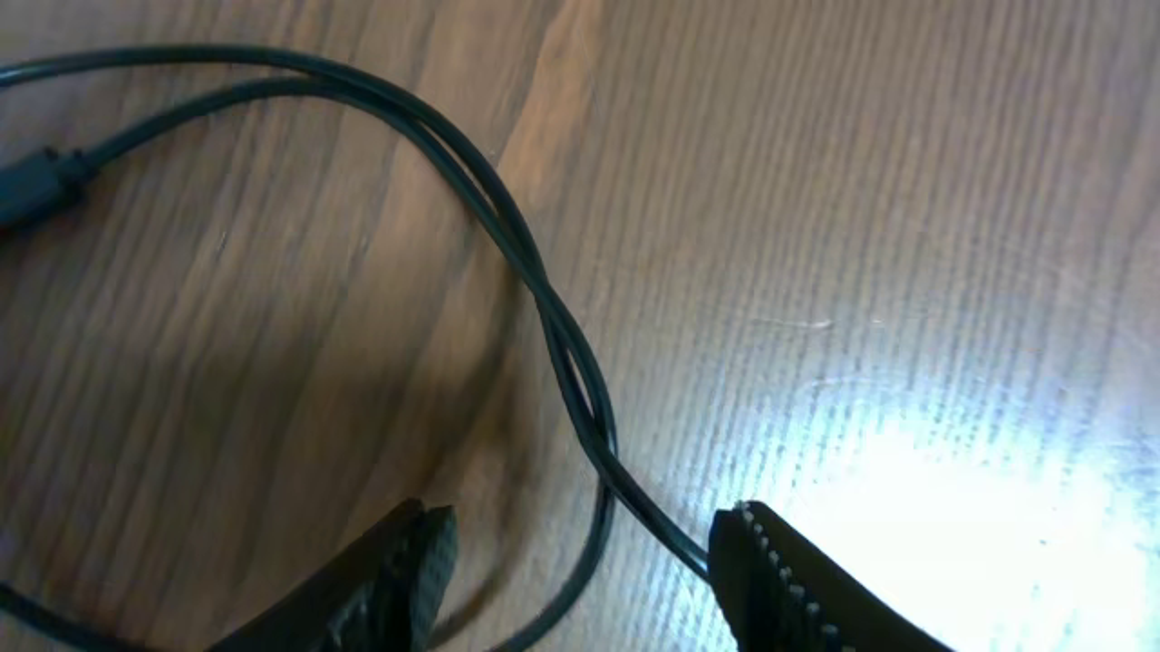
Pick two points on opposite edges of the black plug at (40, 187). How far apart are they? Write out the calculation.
Physical span ≈ 1.5 cm
Endpoints: (25, 157), (54, 215)
Apparent span = sqrt((54 - 25)^2 + (215 - 157)^2) = 65 px
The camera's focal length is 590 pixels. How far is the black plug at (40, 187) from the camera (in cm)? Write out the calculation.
Distance from the camera = focal length * physical span / apparent span = 590 * 1.5 / 65 = 13.6 cm
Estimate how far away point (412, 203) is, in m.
0.16
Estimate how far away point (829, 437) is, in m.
0.16
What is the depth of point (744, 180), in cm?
16.7
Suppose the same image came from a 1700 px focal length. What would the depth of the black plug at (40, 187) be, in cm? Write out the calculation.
Distance from the camera = focal length * physical span / apparent span = 1700 * 1.5 / 65 = 39.2 cm
